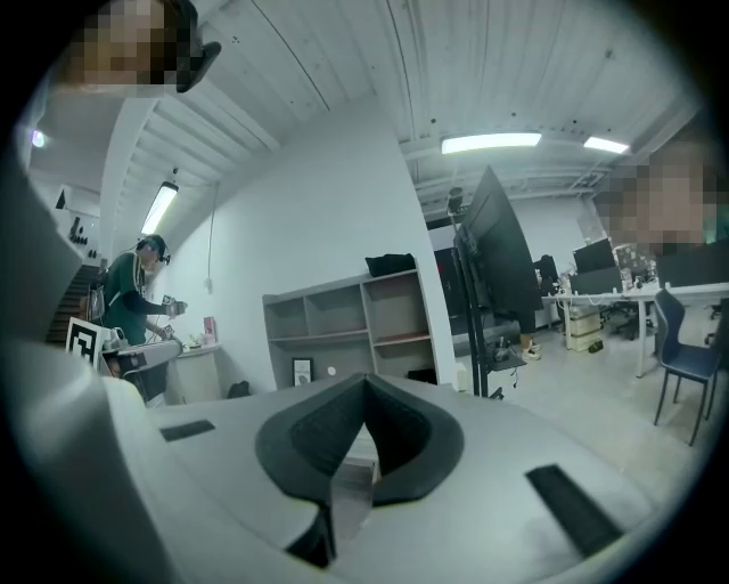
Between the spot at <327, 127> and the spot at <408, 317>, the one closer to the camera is the spot at <408, 317>.
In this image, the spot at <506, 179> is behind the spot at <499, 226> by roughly 1348 millimeters.
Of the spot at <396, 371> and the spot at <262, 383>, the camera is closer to the spot at <396, 371>.
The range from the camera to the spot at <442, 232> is 3668 millimeters.
